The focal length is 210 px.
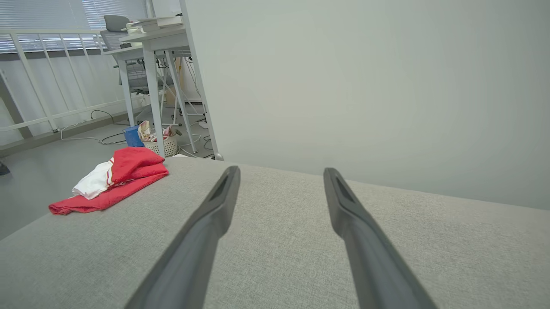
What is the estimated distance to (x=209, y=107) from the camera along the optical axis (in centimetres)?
82.3

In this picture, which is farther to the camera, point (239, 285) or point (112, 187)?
point (112, 187)

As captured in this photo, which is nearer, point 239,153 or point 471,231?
point 471,231

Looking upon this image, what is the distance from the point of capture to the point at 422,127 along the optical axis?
19.65 inches

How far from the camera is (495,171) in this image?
1.513ft

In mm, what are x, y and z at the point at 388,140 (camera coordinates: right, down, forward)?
(301, -34, 549)

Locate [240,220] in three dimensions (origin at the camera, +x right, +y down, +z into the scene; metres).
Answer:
(-0.052, 0.107, 0.335)

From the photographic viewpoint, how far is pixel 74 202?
0.423 meters

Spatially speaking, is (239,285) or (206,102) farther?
(206,102)

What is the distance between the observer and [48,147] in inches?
79.28

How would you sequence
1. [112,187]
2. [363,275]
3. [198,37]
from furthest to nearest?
[198,37], [112,187], [363,275]

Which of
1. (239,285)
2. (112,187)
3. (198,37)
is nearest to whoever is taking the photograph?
(239,285)

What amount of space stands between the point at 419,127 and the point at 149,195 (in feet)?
2.069

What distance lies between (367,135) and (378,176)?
0.416 ft

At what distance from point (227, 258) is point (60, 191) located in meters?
1.570

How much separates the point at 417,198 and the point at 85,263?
0.542 metres

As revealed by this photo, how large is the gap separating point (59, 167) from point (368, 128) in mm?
2142

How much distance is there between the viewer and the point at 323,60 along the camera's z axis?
0.544m

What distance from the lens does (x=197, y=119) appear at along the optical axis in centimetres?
253.4

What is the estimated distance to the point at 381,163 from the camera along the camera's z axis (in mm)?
581

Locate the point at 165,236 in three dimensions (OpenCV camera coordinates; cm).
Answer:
(-16.6, 12.8, 32.2)

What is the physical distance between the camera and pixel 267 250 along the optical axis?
279 mm

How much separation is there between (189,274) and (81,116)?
3338 millimetres
